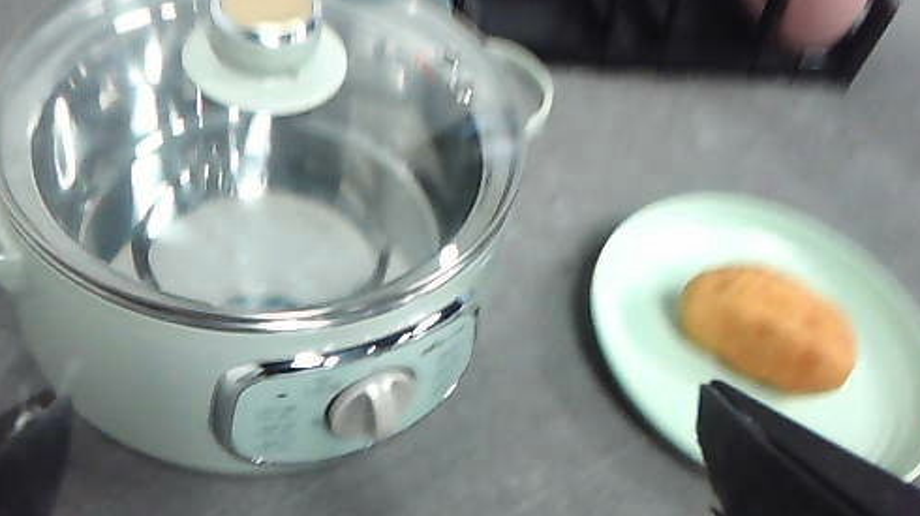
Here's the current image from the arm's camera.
If this photo were rotated a quarter turn clockwise, would the potato end up above or below the lid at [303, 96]?
below
Would the lid be in the half of this photo touching the neighbouring image if the neighbour went on the right?
no
If I pad the canvas so the potato ends up centred, which side needs no padding, right or left?
left
